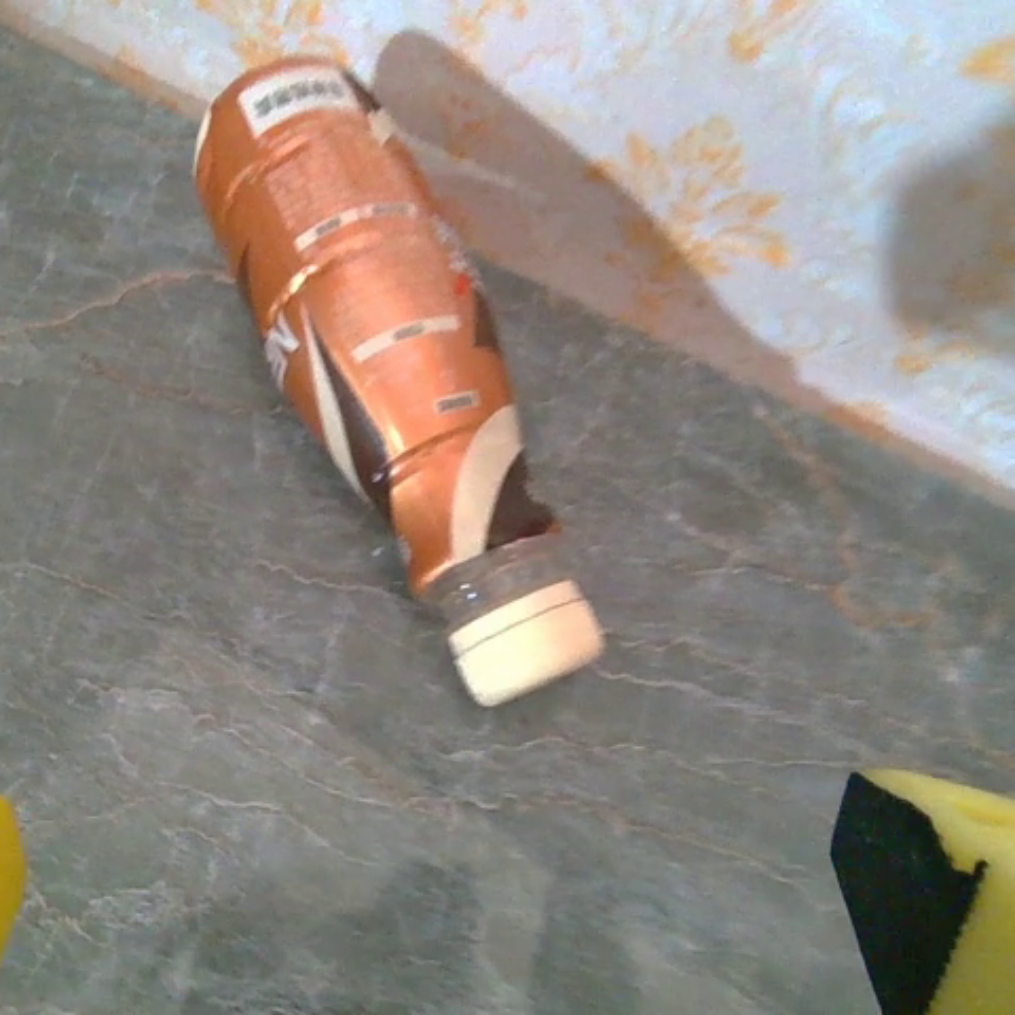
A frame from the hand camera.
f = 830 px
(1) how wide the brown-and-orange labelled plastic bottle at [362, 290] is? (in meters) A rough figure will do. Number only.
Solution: 0.05
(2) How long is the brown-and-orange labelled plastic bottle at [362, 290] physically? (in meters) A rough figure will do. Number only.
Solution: 0.16
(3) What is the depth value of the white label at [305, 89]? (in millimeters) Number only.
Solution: 202
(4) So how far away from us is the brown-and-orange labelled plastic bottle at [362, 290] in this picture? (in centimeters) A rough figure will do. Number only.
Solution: 19
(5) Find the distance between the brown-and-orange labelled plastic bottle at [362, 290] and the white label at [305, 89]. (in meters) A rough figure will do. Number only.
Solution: 0.06
